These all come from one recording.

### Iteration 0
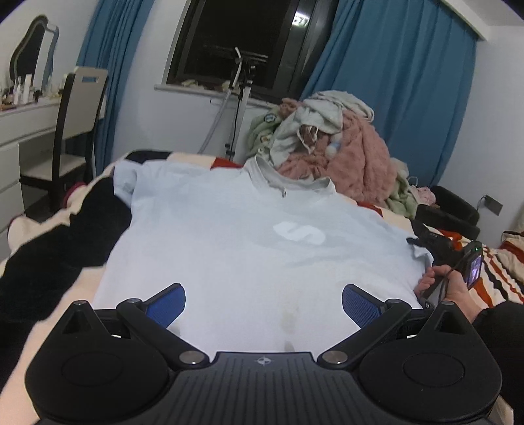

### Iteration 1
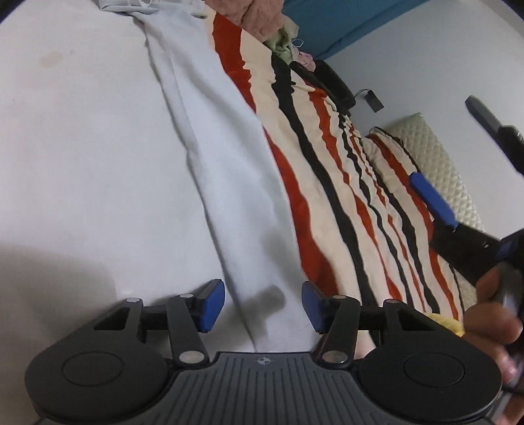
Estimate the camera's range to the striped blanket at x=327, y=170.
514mm.
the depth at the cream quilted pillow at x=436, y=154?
1164mm.
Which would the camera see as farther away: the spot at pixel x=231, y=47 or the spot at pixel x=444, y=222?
The spot at pixel x=231, y=47.
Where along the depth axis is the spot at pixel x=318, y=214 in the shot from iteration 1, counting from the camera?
352mm.
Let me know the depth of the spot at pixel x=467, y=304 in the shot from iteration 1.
1099mm.
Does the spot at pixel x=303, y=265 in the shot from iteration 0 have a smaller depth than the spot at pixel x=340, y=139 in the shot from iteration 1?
Yes.
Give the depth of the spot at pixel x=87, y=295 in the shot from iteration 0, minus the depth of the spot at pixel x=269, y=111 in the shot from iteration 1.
-236mm.
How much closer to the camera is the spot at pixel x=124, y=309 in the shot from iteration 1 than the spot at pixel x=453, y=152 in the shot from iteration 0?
1536mm.
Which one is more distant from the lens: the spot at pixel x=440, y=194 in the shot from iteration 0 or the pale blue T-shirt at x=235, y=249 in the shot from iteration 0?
The spot at pixel x=440, y=194 in the shot from iteration 0.
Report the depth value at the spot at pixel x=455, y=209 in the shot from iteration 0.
1438mm.
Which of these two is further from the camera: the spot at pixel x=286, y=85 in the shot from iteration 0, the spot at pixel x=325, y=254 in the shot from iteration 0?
The spot at pixel x=286, y=85 in the shot from iteration 0.
